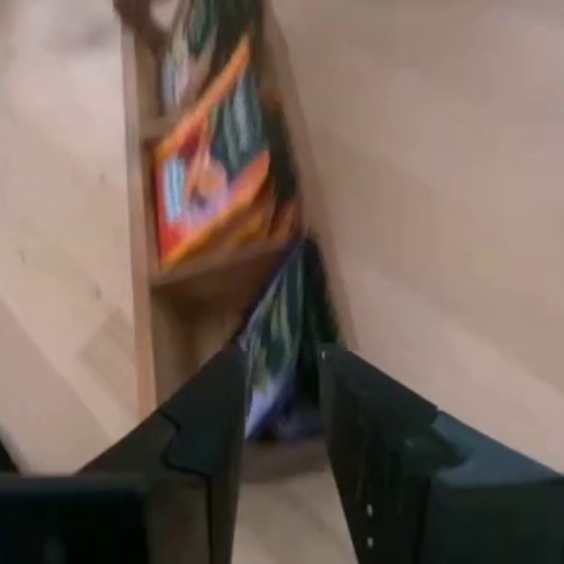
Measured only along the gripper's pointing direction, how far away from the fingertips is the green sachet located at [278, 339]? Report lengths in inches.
Approximately 2.0 inches.
